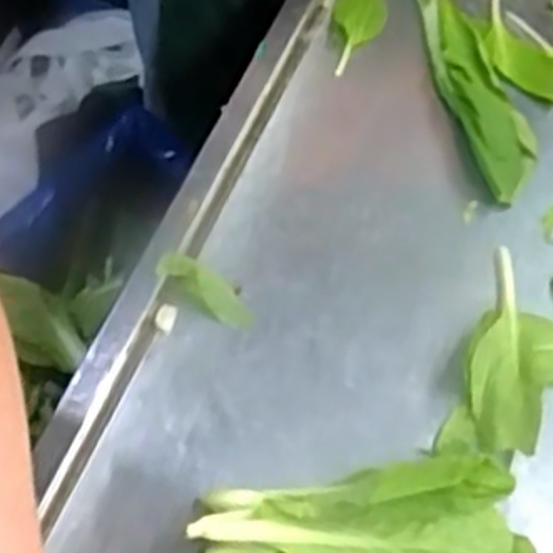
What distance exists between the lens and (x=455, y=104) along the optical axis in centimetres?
68.7

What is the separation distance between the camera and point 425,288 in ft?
2.028

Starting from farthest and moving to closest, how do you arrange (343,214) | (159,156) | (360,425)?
(159,156) → (343,214) → (360,425)

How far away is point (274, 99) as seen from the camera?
702 millimetres

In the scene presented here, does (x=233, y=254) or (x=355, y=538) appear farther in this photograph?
(x=233, y=254)

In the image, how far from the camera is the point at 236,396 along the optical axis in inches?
22.85

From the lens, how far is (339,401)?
1.912 feet

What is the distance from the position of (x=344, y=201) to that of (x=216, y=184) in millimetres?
85

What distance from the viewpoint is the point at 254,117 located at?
0.688 m

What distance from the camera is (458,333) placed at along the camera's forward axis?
0.594 meters

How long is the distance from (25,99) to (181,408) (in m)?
1.117

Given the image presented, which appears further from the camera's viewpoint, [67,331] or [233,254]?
[67,331]

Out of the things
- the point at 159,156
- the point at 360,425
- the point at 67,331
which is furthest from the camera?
the point at 159,156

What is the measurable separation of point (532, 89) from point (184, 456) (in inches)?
14.07

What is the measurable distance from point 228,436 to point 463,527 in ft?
0.457

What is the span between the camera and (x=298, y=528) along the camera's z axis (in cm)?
50.1

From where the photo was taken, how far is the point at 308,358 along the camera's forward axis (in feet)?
1.956

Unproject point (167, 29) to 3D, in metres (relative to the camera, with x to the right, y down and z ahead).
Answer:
(-0.103, -0.235, 0.943)

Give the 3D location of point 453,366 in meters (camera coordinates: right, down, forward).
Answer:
(0.101, 0.051, 0.582)

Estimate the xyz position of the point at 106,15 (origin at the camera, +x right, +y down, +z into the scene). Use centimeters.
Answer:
(-28.1, -42.9, 163.7)

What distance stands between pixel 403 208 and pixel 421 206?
0.012 m

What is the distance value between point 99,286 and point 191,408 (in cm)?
34.8

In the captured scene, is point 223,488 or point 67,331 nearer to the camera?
point 223,488
